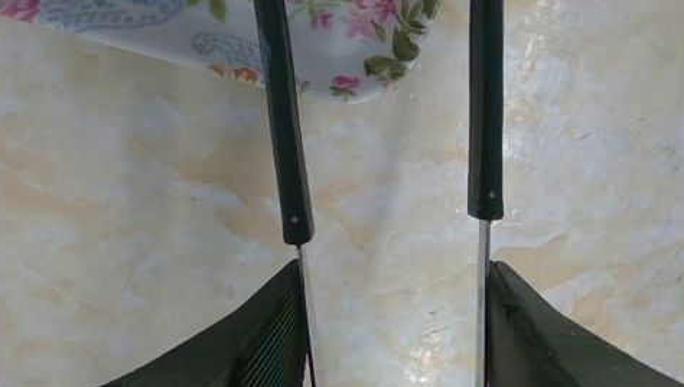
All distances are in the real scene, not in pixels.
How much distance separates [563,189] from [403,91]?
0.076 metres

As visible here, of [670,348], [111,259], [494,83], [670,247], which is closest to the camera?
[494,83]

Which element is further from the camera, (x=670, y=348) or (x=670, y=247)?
(x=670, y=348)

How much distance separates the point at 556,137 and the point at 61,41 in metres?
0.162

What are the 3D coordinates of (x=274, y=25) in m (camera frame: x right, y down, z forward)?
(-0.015, -0.037, 0.141)

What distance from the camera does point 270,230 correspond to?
0.224m

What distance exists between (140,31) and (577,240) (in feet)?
0.573

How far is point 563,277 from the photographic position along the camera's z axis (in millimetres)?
250

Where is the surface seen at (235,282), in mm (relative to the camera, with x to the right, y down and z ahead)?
(-38, 33, 233)

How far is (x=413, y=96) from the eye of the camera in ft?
0.671

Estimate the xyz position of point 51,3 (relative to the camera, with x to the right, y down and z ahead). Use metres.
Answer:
(-0.075, -0.049, 0.168)

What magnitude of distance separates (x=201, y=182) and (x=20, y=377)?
0.108 metres

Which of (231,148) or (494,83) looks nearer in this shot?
(494,83)

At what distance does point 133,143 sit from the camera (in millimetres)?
203

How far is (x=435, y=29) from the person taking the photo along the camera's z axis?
194 mm

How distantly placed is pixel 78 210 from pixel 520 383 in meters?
0.161

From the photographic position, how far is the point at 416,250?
0.235 m

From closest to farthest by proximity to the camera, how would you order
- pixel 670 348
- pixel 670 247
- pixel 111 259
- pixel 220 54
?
pixel 220 54, pixel 111 259, pixel 670 247, pixel 670 348

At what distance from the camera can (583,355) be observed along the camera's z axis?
0.087 m

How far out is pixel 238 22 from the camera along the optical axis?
18.3cm

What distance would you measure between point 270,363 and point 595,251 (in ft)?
0.606

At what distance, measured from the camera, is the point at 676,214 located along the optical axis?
241 mm

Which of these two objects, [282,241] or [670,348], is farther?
[670,348]
